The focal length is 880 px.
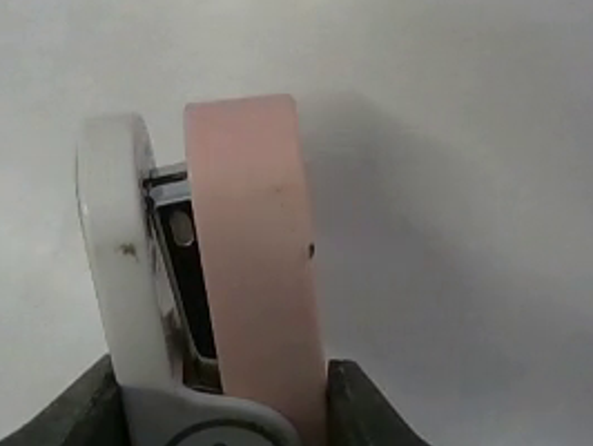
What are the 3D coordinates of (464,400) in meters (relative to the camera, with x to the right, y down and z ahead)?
(0.034, 0.036, 0.177)

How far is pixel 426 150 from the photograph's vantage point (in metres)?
0.166

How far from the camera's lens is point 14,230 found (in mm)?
180

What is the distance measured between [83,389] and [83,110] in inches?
2.72

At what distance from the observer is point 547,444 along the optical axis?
0.178 meters

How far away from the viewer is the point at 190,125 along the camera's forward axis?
0.118 meters

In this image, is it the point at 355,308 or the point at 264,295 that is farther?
the point at 355,308

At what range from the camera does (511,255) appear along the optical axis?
16.9 centimetres

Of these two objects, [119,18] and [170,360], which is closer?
[170,360]

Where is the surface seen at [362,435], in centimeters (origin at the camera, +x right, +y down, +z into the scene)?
(0.8, 2.5, 10.3)

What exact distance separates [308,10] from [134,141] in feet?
0.181

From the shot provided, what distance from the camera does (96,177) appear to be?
115mm

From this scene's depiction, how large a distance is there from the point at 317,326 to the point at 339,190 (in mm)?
49

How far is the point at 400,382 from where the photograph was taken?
0.178 m

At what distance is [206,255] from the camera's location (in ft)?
0.386

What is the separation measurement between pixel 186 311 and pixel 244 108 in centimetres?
3.1

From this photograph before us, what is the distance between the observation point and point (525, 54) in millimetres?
160

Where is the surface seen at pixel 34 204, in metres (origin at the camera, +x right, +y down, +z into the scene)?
(-0.054, -0.004, 0.178)

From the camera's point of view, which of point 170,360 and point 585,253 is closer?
point 170,360

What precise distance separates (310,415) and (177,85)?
0.071m

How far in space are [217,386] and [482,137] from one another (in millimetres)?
69
